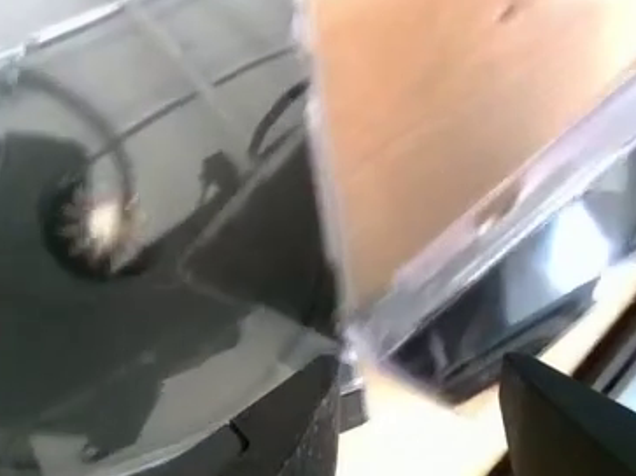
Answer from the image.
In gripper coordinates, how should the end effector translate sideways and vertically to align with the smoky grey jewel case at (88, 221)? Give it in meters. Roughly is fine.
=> left 0.08, then up 0.02
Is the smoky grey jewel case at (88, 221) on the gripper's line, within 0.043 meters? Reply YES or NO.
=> NO
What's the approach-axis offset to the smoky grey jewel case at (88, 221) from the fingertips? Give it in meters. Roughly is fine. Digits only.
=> 0.04
